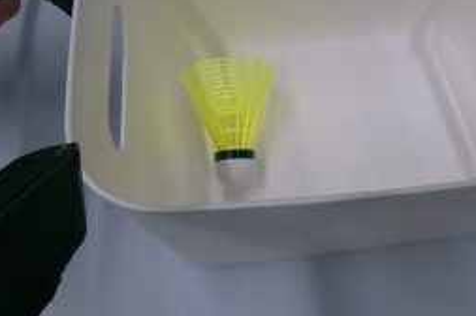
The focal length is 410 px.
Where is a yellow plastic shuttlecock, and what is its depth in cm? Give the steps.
Location: (226, 81)
Edge pixels: (228, 57), (228, 185)
Size in pixels = 185 - 57 = 128 px
Physical size ~ 8.3 cm
Depth = focal length * physical size / size in pixels = 410 * 8.3 / 128 = 26.6 cm
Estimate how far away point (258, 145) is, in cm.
29.6
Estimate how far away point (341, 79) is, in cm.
31.9
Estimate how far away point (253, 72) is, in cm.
26.9
